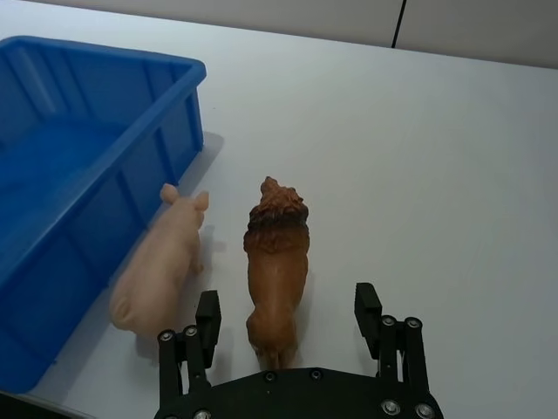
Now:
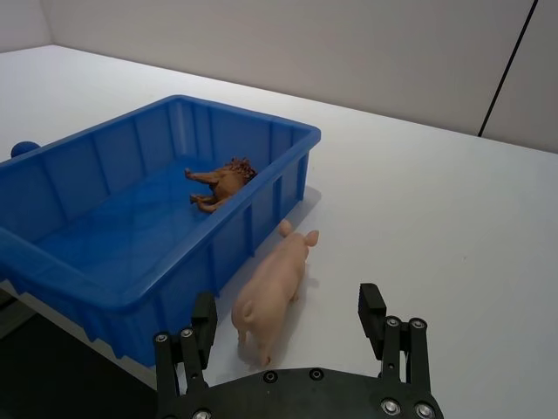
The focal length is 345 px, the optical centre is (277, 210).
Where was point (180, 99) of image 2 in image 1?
[20, 42]
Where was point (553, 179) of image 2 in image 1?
[462, 87]
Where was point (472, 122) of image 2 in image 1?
[384, 33]
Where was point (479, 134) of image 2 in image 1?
[393, 46]
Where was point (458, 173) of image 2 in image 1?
[371, 92]
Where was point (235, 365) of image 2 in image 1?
[135, 363]
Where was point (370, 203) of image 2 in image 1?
[280, 141]
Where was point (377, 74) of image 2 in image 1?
out of view
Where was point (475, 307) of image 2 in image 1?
[392, 239]
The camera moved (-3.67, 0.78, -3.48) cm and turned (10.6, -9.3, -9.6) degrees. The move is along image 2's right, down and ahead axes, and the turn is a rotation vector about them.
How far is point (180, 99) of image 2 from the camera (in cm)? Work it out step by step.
In image 1: (20, 42)
Lens distortion: small
With the camera's turn undone = (20, 42) rotated by (-10.6, 9.3, 9.6) degrees = (133, 97)
Shift in x = 133 - 180 = -47 px
Pixels from centre = 133 - 277 = -144 px
Depth = (focal length * move right - pixels from centre * move ahead) / shift = (345 * (-3.67) - (-144) * (-3.48)) / (-47) = (-1266.15 - 501.12) / (-47) = -1767.27 / (-47) = 37.6 cm
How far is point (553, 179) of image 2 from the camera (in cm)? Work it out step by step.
In image 1: (462, 87)
Lens distortion: small
With the camera's turn undone = (462, 87) rotated by (-10.6, 9.3, 9.6) degrees = (546, 185)
Shift in x = 546 - 553 = -7 px, too small to triangulate
Depth by eye ≈ 41.5 cm
